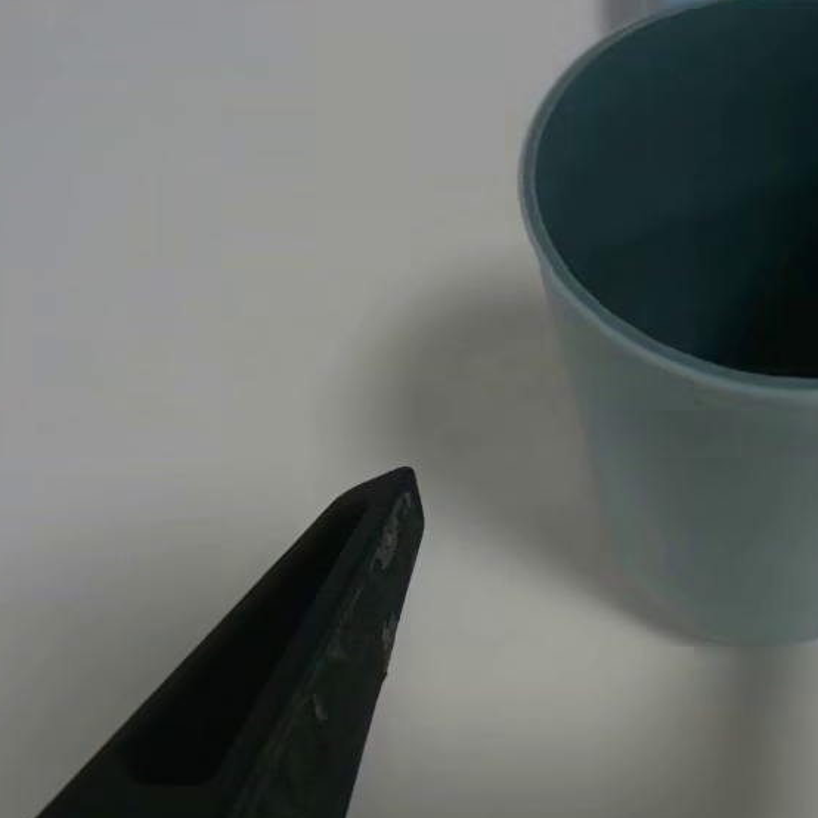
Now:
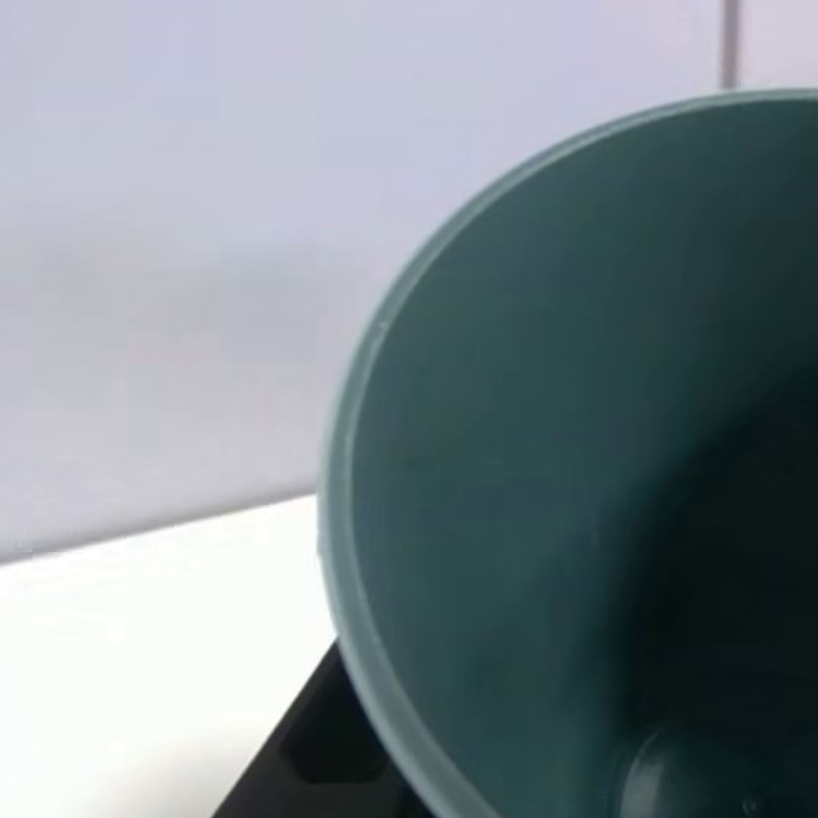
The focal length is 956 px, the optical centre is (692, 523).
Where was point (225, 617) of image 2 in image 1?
out of view
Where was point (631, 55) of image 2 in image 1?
out of view
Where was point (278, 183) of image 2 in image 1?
out of view
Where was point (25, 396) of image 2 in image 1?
out of view
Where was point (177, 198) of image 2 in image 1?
out of view
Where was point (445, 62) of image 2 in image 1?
out of view
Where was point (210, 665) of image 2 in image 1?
out of view
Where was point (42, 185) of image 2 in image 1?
out of view
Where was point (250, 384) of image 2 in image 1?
out of view
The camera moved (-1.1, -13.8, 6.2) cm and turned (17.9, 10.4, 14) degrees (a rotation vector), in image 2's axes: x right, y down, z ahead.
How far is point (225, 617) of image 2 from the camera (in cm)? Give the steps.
Match in image 1: out of view, so can't triangulate
Depth by eye ≈ 31.8 cm
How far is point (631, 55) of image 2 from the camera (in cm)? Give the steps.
Match in image 1: out of view, so can't triangulate
Depth by eye ≈ 28.5 cm
